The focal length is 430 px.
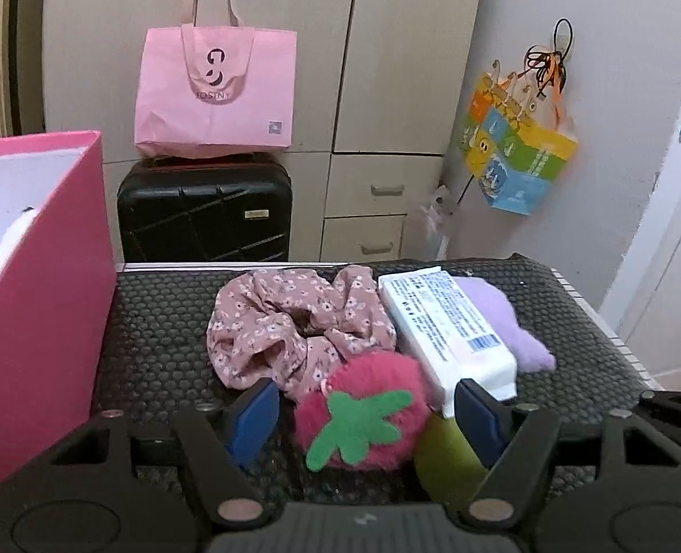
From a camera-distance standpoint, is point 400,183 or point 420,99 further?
point 400,183

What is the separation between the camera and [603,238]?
67.0cm

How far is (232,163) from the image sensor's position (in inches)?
33.54

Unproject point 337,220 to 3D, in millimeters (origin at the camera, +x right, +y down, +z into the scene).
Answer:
(-9, -155, 1180)

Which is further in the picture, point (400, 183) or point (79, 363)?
point (400, 183)

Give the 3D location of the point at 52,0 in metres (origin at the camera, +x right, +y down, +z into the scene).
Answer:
(-0.616, -0.582, 0.601)

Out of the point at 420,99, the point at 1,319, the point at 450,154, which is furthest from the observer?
the point at 450,154

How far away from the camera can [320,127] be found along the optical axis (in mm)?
1004

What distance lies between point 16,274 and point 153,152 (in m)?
0.742

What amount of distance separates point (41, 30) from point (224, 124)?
517 mm

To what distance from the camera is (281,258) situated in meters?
0.893

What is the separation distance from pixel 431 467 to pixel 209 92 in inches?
30.99

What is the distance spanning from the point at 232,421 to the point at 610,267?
0.752m

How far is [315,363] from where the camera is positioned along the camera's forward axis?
21.3 centimetres

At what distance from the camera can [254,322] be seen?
8.90 inches

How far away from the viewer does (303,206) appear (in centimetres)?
111.5

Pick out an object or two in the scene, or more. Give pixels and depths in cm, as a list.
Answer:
- floral scrunchie (288,327): 21.5 cm
- pink box (25,299): 12.3 cm
- plush strawberry (360,417): 17.1 cm
- tissue pack (443,327): 20.5 cm
- black mat (163,334): 24.7 cm

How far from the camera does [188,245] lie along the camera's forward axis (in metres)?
0.803
